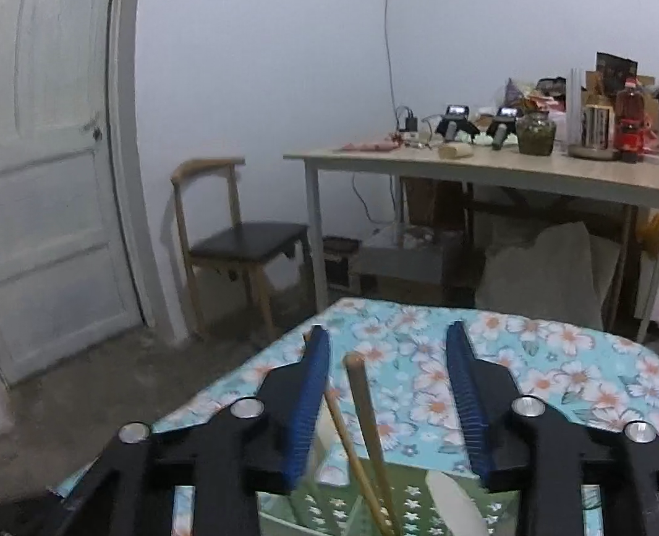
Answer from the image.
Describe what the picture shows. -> A gripper is held over a green basket of utensils on a table with a blue floral cloth, in a room with a chair, a door and a cluttered table against the wall.
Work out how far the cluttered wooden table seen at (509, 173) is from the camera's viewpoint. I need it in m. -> 0.74 m
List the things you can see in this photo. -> There is a floral tablecloth, a green basket holding utensils, a wooden chair with a dark seat, a door, a cluttered table with jars and a bottle, and a gripper.
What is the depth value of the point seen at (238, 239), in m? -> 1.40 m
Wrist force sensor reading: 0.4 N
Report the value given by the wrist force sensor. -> The wrist force sensor reads 0.4 N.
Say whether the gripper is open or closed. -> It is open.
